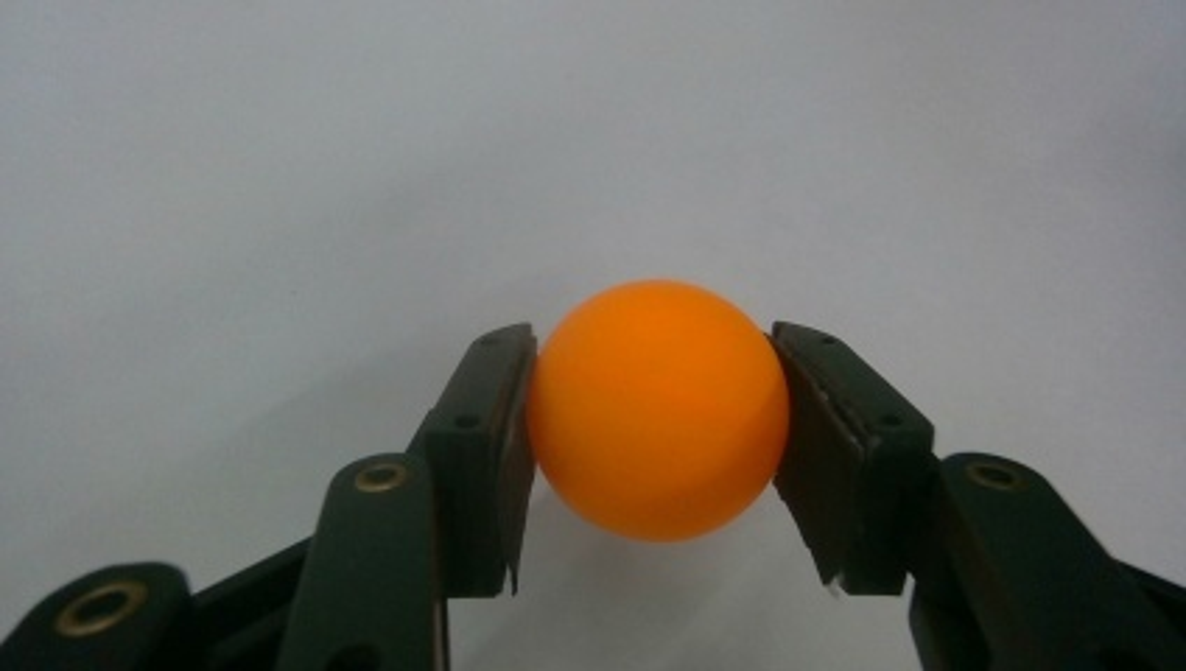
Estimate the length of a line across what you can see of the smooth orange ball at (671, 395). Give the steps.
True size ≈ 3.3 cm
Opposite edges: (566, 501), (748, 319)
Size in the image = √((748 − 566)² + (501 − 319)²) = 257 px
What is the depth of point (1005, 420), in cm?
17.1
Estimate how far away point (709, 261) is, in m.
0.182
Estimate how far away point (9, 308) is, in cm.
14.0
